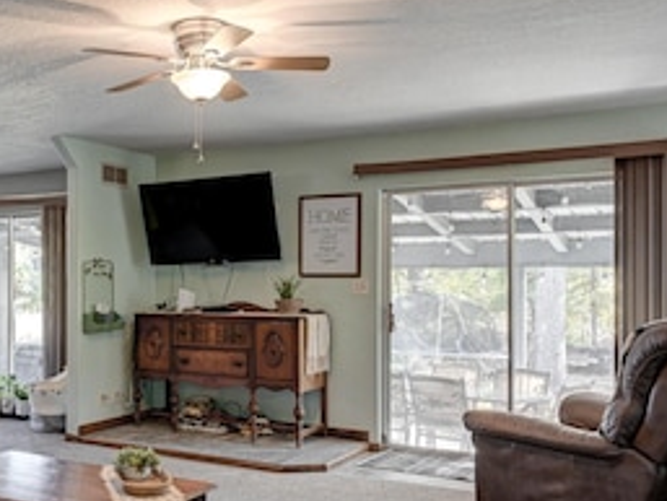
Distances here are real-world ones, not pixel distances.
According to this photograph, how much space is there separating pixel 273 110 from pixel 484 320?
2.18 m

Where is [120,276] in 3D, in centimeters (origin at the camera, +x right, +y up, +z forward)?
(-175, -21, 679)

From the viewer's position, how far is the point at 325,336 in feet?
21.9

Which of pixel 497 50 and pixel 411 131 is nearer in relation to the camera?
pixel 497 50

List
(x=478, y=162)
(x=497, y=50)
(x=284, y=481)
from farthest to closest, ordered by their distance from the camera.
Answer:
(x=478, y=162) > (x=284, y=481) > (x=497, y=50)

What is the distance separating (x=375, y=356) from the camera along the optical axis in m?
6.58

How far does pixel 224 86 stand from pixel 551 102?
254 centimetres

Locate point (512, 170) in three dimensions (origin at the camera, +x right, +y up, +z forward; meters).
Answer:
(1.16, 0.54, 6.24)

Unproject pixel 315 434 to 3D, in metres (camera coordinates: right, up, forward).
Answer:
(-0.16, -1.44, 6.67)

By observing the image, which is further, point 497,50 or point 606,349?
point 606,349

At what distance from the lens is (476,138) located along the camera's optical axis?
6.32 m

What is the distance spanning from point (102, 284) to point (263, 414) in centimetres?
167

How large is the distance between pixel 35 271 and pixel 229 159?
2.42 meters

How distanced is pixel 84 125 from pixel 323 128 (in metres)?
1.71

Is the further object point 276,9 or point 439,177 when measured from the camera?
point 439,177

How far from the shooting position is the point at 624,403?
386cm

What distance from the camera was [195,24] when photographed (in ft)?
11.3

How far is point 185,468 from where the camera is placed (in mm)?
5459

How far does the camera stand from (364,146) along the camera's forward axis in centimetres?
664

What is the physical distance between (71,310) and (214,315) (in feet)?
3.65

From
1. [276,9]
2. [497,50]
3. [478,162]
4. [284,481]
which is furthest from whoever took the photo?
[478,162]

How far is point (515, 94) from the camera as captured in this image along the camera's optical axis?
17.7ft

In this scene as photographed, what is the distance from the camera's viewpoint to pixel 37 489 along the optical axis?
10.3 ft
